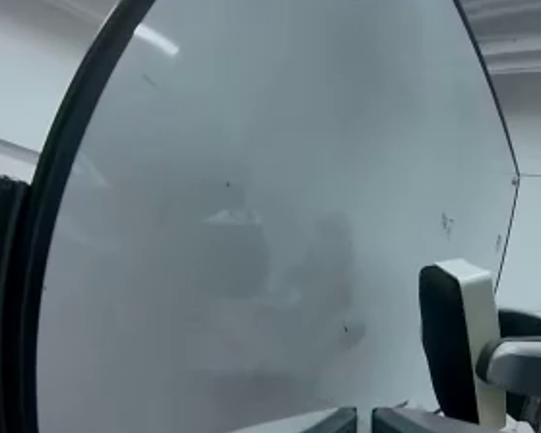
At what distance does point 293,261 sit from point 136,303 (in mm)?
154

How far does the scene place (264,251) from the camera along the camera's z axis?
0.938 ft

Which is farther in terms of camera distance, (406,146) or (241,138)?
(406,146)

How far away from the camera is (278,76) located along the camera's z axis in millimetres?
276

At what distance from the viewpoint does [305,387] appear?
1.079 feet

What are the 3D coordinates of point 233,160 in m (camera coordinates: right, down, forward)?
(-0.032, -0.048, 0.261)

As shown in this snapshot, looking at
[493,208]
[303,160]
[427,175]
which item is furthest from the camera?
[493,208]

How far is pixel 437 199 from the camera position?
0.492 m

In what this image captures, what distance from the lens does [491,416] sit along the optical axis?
0.113m

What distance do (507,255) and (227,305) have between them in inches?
80.82

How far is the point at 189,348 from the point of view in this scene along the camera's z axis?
0.246 metres

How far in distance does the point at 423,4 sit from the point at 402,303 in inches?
20.52

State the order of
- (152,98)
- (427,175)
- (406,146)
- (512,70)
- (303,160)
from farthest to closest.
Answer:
(512,70)
(427,175)
(406,146)
(303,160)
(152,98)

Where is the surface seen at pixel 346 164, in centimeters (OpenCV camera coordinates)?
(8.6, -6.3, 33.9)

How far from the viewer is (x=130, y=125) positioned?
8.38 inches

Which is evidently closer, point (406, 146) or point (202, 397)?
point (202, 397)

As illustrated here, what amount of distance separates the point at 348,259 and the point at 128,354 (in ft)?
0.846

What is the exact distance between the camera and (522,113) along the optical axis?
1739mm

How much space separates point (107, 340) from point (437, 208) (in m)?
0.535

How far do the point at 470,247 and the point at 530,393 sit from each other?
25.78 inches

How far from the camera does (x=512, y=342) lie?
0.108 m

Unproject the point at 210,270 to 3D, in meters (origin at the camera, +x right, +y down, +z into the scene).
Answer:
(-0.052, 0.045, 0.256)

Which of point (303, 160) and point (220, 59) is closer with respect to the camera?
point (220, 59)
